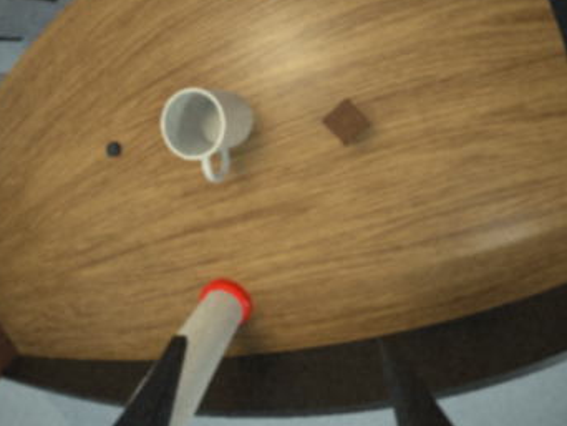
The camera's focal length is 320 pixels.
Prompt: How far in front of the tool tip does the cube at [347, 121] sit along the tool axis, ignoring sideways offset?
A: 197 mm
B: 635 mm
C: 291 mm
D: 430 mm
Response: C

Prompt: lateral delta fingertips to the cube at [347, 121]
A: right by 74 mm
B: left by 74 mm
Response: A

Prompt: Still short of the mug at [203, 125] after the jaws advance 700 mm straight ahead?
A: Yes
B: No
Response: B

